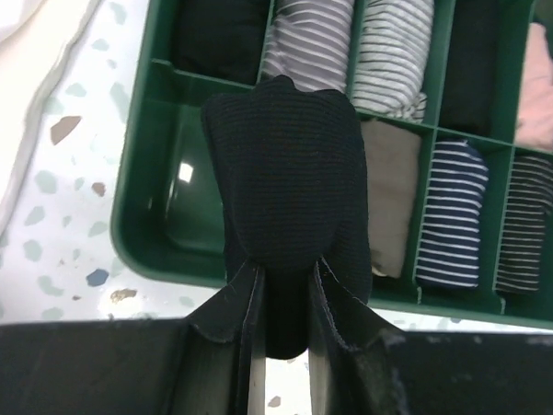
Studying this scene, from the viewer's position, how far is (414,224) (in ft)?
0.77

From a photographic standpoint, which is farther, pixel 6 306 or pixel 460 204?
pixel 6 306

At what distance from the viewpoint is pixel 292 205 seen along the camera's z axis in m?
0.12

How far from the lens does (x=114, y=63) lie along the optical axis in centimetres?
27.3

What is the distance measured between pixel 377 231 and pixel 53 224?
0.751 ft

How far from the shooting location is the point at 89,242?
269 mm

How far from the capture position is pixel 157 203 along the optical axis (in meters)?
0.26

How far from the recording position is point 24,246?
10.35 inches

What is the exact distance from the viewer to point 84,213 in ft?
0.88

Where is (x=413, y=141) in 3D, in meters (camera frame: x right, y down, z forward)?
(0.091, -0.044, 0.238)

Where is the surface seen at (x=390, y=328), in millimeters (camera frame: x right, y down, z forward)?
(24, 25, 73)

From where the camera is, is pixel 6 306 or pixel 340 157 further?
pixel 6 306

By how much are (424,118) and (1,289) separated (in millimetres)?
319

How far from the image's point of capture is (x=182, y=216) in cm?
27.5

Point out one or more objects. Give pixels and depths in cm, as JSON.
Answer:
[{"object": "green tray", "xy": [146, 259], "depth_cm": 20.3}]

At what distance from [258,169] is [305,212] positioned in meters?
0.02

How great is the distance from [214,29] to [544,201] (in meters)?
0.25

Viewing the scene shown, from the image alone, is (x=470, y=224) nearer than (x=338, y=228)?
No
